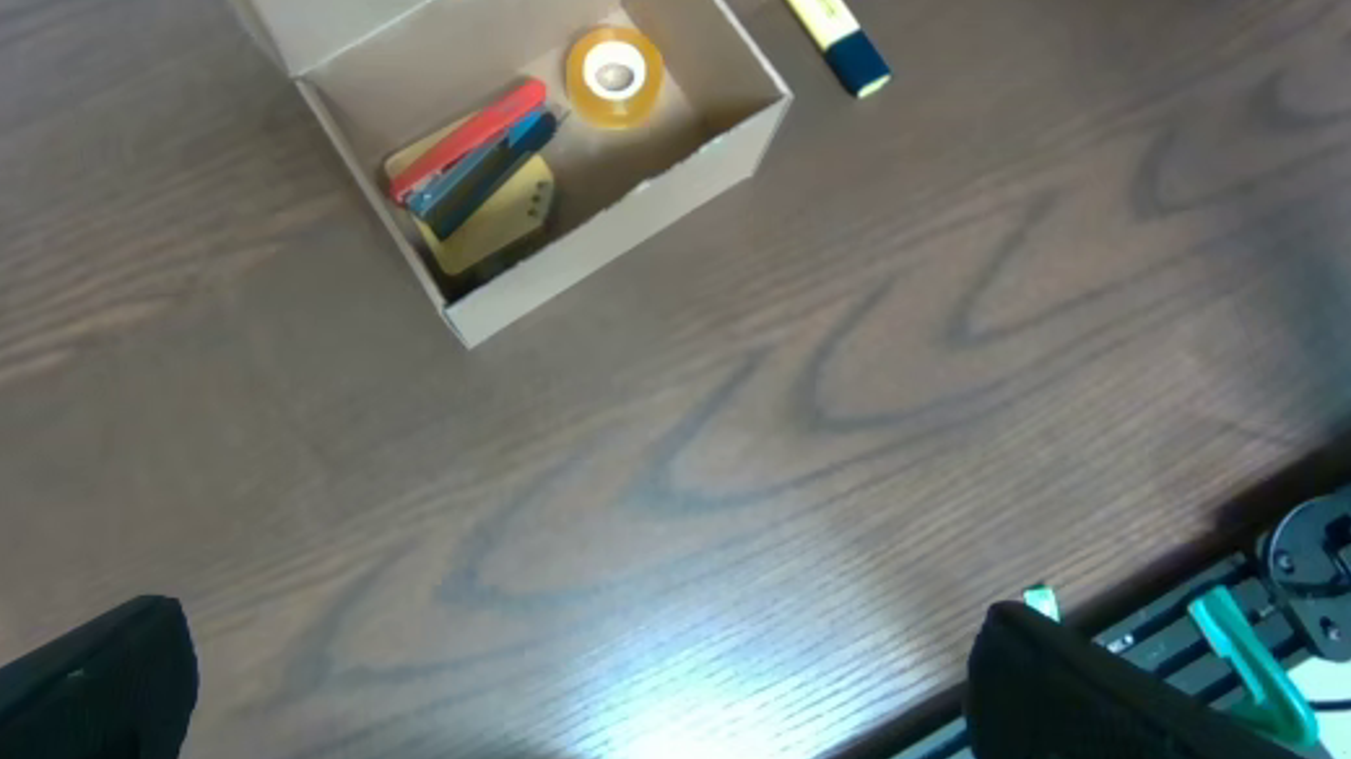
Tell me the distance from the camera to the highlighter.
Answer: Around 483 millimeters.
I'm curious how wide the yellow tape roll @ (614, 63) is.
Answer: Around 56 millimeters.
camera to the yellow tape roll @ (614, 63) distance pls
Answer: Around 487 millimeters.
